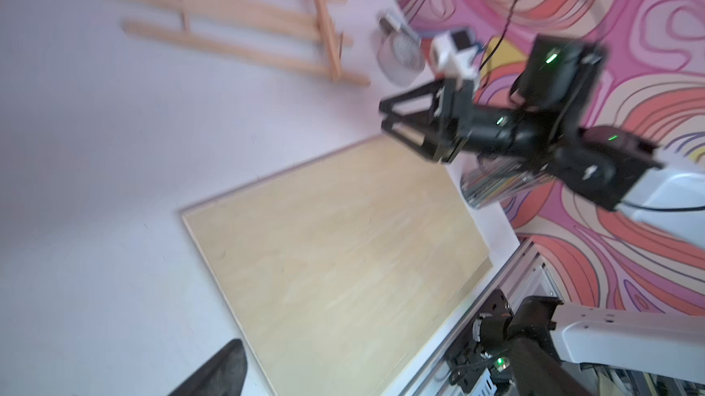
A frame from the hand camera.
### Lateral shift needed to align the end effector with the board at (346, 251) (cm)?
4.9 to the left

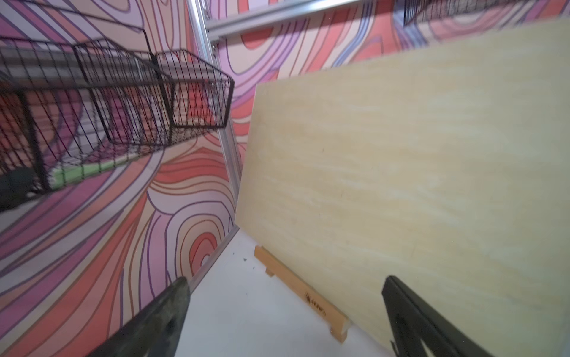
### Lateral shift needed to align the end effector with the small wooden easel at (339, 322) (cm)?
6.5 to the right

